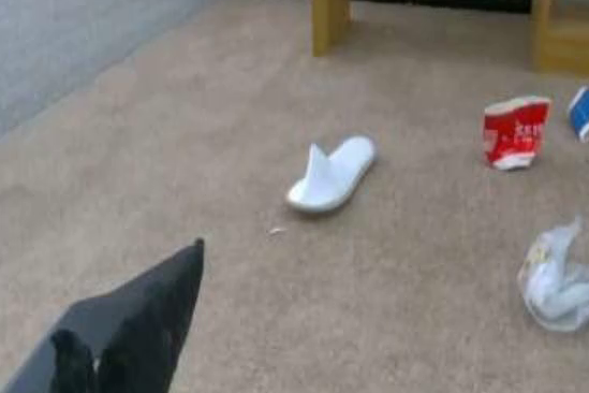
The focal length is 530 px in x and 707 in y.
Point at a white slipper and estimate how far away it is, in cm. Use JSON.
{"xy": [332, 178], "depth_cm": 96.7}
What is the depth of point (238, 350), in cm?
70.2
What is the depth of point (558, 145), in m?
1.164
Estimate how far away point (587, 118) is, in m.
1.197
